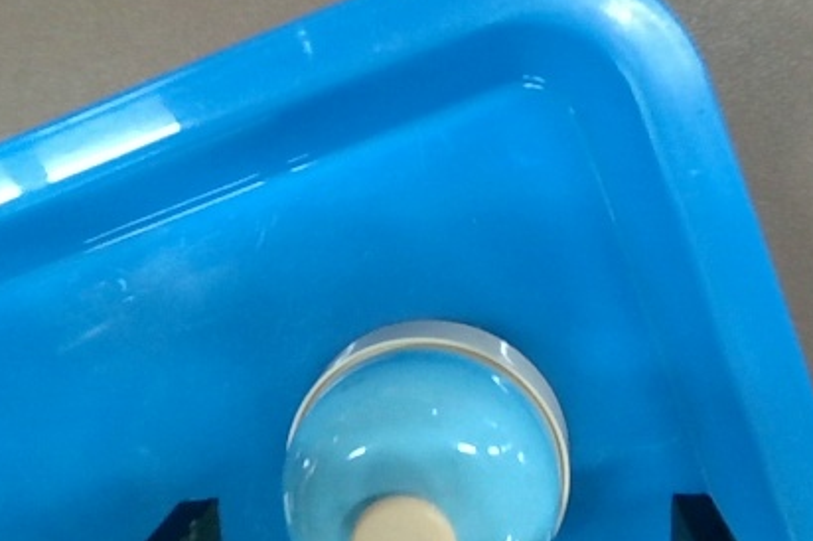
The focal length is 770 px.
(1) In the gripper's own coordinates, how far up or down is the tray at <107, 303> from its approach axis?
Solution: 4.0 cm up
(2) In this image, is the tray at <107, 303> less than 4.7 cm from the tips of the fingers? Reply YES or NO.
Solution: NO
